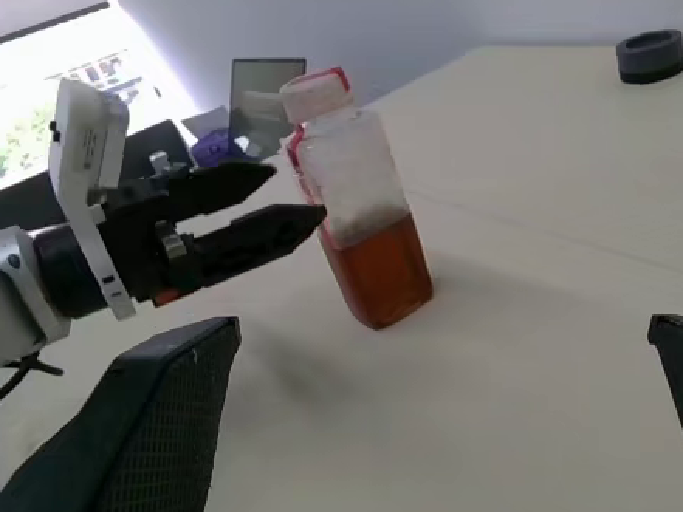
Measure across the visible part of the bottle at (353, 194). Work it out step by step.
Real size ~ 16.7 cm
Edges: (313, 74), (396, 322)
Size in pixels = sqrt((396 - 313)**2 + (322 - 74)**2) = 262 px
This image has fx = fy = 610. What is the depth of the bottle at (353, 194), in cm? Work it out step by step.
Distance from the camera = focal length * real size / size in pixels = 610 * 16.7 / 262 = 38.9 cm
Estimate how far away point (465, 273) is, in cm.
44.0
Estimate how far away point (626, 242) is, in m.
0.410
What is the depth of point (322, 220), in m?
0.374
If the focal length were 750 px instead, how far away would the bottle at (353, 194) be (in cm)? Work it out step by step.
Distance from the camera = focal length * real size / size in pixels = 750 * 16.7 / 262 = 47.8 cm
